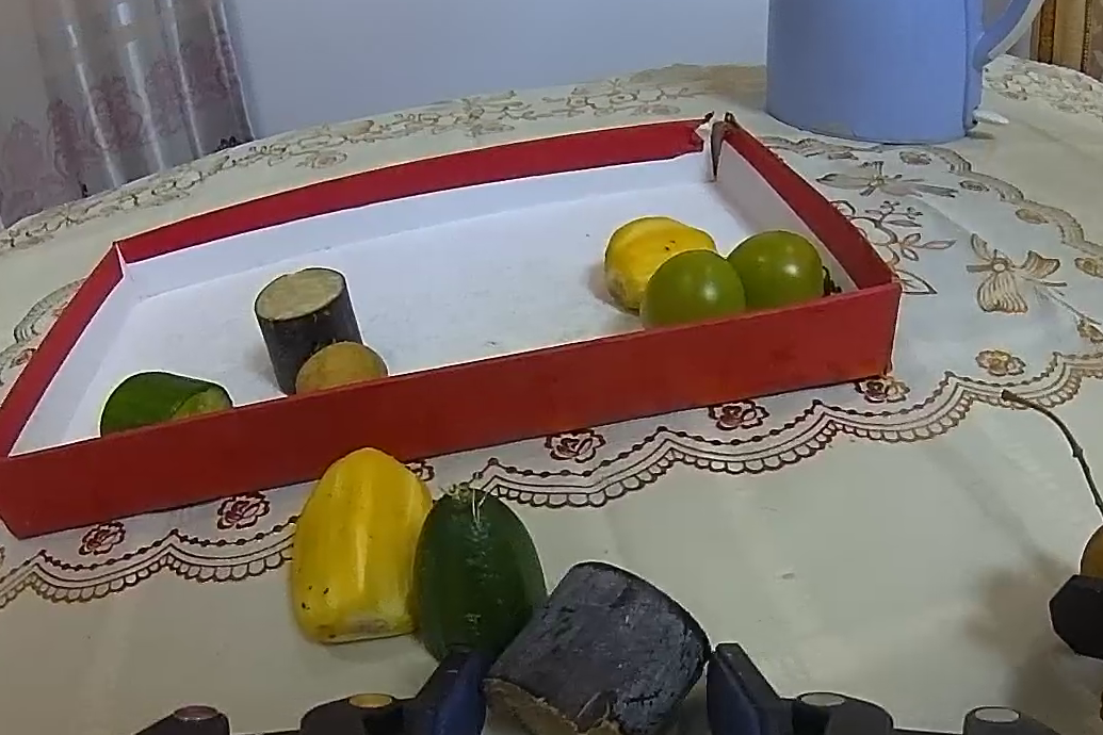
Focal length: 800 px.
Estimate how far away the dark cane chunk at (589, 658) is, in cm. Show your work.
Real size: about 3.2 cm
Opposite edges: (529, 621), (675, 712)
Size in pixels = sqrt((675 - 529)^2 + (712 - 621)^2) = 172 px
Distance from the camera = focal length * real size / size in pixels = 800 * 3.2 / 172 = 14.9 cm
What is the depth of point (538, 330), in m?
0.29
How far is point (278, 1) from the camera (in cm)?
106.9
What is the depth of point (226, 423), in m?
0.22
